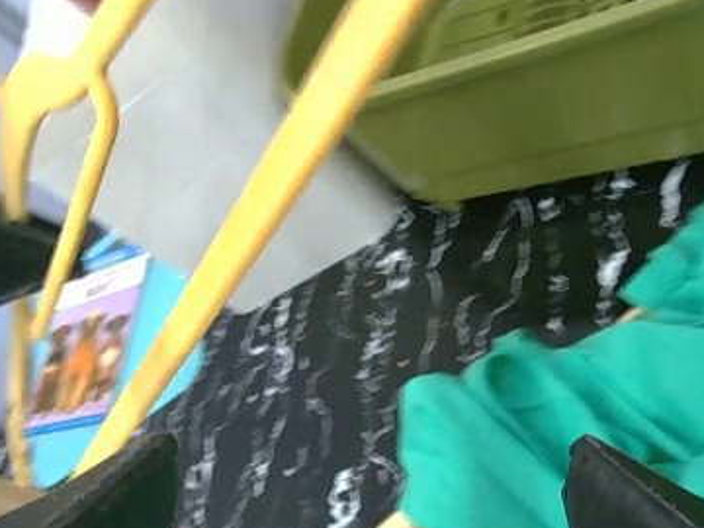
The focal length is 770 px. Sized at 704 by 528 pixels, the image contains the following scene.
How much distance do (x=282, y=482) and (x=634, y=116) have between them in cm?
37.1

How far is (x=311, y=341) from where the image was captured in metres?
0.66

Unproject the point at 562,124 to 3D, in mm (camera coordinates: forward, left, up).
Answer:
(494, -134, 88)

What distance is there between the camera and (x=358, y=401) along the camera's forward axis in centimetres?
59.5

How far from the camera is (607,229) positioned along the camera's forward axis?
1.775 ft

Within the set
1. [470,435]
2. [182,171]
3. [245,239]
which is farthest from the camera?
[182,171]

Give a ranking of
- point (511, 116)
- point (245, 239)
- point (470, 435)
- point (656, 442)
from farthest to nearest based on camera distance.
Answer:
point (511, 116)
point (470, 435)
point (656, 442)
point (245, 239)

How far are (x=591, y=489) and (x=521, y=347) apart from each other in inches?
12.46

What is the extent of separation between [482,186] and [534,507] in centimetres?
26.4

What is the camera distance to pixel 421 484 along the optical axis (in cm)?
44.9

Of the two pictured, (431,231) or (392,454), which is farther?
(431,231)

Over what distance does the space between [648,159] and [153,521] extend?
18.34 inches

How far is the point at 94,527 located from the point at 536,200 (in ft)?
1.73

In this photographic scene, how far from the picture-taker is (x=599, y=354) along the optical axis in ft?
1.35

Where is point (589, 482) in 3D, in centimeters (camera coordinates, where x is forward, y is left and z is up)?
(12.6, -4.1, -3.7)

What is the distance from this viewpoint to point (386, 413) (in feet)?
1.88

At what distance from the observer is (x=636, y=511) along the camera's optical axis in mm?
102

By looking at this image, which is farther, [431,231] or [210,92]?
[431,231]

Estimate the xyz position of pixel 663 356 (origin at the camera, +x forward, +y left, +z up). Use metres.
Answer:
(0.380, -0.158, -0.047)

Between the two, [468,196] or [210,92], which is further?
[468,196]

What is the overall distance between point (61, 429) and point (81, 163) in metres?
0.36

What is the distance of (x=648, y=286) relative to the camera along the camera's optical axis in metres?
0.43

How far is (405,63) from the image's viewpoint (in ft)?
2.31
